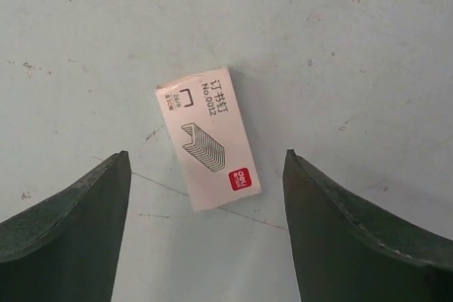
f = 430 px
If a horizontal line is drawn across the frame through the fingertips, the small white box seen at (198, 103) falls above it.
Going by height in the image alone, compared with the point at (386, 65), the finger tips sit lower.
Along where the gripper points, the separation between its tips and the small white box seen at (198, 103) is 28 mm.
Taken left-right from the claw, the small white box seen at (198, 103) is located 3 mm left.
